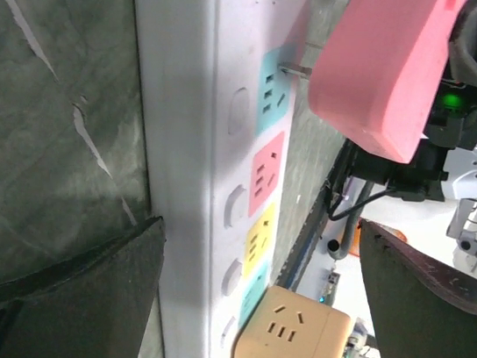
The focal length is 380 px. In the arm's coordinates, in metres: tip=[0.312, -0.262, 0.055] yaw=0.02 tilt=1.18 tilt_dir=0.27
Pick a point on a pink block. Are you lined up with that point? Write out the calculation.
Pink block: pixel (376, 75)
Going straight down, the gripper lands at: (230, 216)
Offset right in the image ≈ 0.033 m
Offset up in the image ≈ 0.054 m
Image right, in the arm's axes = (cos(yaw), sin(yaw)) = (cos(0.02), sin(0.02)) = (1.000, 0.020)
Image up, in the arm's axes = (-sin(yaw), cos(yaw)) = (-0.020, 1.000)
Move = offset right × image right + offset up × image up = 0.033 × (1.000, 0.020) + 0.054 × (-0.020, 1.000) = (0.032, 0.055) m
New position = tip + move = (0.312, -0.262) + (0.032, 0.055) = (0.344, -0.207) m
Distance to move = √(0.032² + 0.055²) = 0.064 m
Lined up (within 0.02 m)? 0.064 ≥ 0.02, so no
